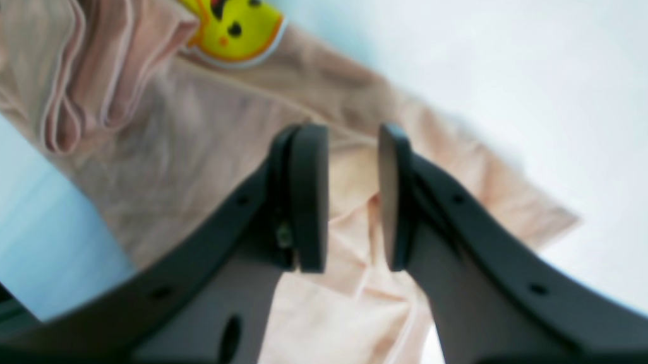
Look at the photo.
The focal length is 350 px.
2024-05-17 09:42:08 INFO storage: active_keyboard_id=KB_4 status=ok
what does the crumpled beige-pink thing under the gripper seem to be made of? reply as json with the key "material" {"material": "fabric"}
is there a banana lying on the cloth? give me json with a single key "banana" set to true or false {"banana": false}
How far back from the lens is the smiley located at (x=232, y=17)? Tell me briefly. Looks like 0.221 m.
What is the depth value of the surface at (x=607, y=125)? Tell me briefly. Close to 0.197 m.
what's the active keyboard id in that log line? it's KB_4
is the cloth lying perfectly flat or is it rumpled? it's rumpled, with folds and creases in it.
